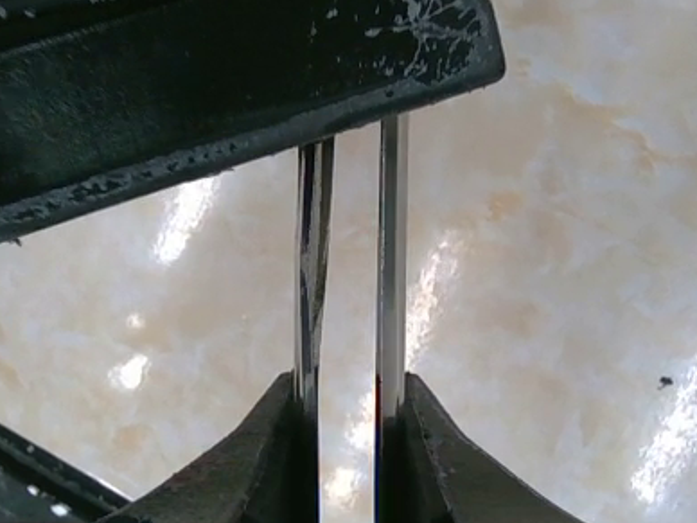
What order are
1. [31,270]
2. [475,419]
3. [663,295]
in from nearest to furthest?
[663,295], [475,419], [31,270]

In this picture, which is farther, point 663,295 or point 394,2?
point 663,295

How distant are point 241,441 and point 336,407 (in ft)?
0.73

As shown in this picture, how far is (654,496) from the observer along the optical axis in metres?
0.29

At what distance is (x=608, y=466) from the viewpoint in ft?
0.96

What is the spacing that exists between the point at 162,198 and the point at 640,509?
25.7 centimetres

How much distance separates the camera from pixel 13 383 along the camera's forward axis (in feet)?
1.20

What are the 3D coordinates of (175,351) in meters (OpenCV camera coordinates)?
(-0.084, 0.044, 0.342)

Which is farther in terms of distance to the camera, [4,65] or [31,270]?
[31,270]

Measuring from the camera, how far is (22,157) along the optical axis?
8.7cm

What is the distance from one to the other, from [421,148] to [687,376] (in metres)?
0.15

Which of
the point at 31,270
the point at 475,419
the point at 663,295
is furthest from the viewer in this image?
the point at 31,270

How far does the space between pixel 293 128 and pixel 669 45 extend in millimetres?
240

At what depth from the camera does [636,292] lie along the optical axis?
0.29m

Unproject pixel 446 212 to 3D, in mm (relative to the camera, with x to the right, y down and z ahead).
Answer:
(43, -21, 306)

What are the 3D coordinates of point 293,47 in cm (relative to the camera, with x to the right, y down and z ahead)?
(-0.7, -2.8, 9.4)

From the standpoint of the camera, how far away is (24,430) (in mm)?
367

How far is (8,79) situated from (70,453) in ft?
1.03

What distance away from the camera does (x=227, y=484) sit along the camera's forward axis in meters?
0.09

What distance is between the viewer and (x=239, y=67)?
93 mm

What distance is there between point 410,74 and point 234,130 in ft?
0.08

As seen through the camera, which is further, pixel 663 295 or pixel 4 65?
pixel 663 295

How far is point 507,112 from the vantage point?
29.7cm
